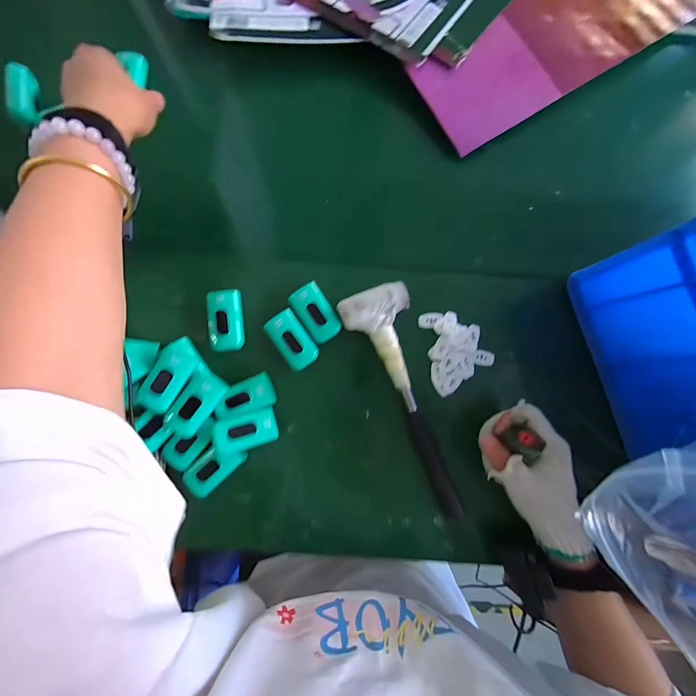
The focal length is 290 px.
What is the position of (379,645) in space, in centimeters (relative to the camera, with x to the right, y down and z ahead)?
(2.6, 25.1, 24.8)

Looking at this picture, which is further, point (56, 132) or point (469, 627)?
point (469, 627)

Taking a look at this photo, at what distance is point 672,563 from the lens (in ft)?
0.806

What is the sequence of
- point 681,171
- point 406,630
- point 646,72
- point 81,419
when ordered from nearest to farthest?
point 81,419 → point 406,630 → point 646,72 → point 681,171

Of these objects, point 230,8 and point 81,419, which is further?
point 230,8

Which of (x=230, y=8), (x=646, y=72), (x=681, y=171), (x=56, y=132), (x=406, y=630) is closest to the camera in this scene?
(x=56, y=132)

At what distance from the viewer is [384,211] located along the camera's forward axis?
522 mm

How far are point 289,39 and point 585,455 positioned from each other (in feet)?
2.186

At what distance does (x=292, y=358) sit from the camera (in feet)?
1.106

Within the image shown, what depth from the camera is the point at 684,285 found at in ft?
0.817

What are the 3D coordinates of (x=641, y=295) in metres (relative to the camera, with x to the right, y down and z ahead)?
(0.293, -0.052, 0.293)

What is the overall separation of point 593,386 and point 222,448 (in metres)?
0.435

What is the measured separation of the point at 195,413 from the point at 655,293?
469 millimetres

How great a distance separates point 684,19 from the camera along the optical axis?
0.433m

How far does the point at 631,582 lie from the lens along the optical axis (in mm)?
229

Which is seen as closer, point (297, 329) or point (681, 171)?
point (297, 329)

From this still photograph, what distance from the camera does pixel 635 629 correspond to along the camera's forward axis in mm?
286

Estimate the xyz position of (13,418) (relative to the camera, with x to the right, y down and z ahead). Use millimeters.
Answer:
(-163, 34, 143)

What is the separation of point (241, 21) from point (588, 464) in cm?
71.8

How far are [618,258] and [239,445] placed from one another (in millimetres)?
445

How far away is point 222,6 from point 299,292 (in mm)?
401

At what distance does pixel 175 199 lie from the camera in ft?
1.556

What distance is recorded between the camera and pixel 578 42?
0.411 m
